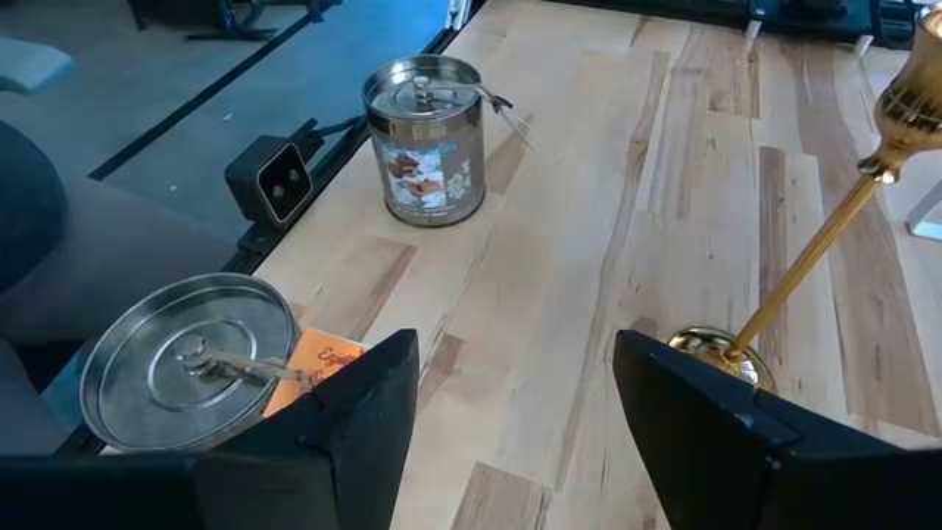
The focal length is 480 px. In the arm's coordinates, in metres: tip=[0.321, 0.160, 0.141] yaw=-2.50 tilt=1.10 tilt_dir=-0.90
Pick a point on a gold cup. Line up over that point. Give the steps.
Gold cup: pixel (907, 109)
Spot straight below the gripper: (518, 524)
Gap right in the image ≈ 0.107 m
Gap up in the image ≈ 0.060 m
Image right, in the arm's axes = (cos(yaw), sin(yaw)) = (cos(-2.50), sin(-2.50)) = (-0.801, -0.598)
Image up, in the arm's axes = (-sin(yaw), cos(yaw)) = (0.598, -0.801)
Move = gap right × image right + gap up × image up = 0.107 × (-0.801, -0.598) + 0.060 × (0.598, -0.801) = (-0.050, -0.112) m
Target = tip + move = (0.321, 0.160) + (-0.050, -0.112) = (0.271, 0.048) m
Length of the move = √((-0.050)² + (-0.112)²) = 0.123 m
Already lined up (within 0.02 m)? 0.123 ≥ 0.02, so no
